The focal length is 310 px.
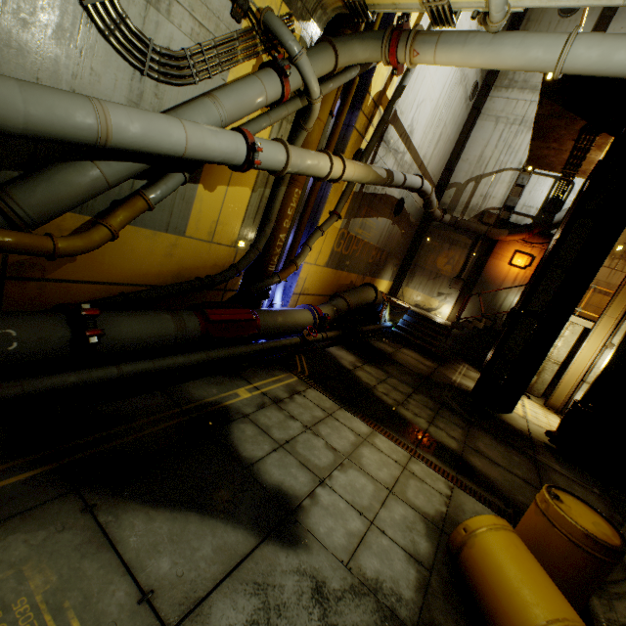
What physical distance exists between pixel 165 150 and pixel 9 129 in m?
1.49

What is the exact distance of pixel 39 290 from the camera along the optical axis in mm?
4566

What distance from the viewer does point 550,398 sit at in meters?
12.1

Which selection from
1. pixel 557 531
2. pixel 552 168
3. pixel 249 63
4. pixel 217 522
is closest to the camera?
pixel 217 522

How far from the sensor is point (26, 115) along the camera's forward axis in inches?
113

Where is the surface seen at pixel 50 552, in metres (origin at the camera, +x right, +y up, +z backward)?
(-2.02, -1.84, -2.40)

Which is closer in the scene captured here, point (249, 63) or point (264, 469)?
point (264, 469)

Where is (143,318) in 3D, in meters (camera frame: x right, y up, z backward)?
(-2.66, -0.08, -4.91)

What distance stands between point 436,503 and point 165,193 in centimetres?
610

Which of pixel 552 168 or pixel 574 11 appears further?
pixel 574 11

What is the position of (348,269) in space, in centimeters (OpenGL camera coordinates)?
(142, 174, -1248)

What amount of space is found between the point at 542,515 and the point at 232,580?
3.34 meters

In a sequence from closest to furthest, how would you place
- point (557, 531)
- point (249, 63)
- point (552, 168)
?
point (557, 531) < point (249, 63) < point (552, 168)

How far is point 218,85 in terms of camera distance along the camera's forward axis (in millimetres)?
5324

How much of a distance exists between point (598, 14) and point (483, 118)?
5.24 metres

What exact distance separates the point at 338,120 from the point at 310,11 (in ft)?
8.05

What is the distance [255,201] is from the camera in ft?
23.3

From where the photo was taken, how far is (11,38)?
11.1ft

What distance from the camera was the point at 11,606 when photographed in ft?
6.77

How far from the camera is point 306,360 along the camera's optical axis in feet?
25.4

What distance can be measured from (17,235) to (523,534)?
6.52 meters

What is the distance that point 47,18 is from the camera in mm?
3510

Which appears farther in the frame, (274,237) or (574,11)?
(574,11)
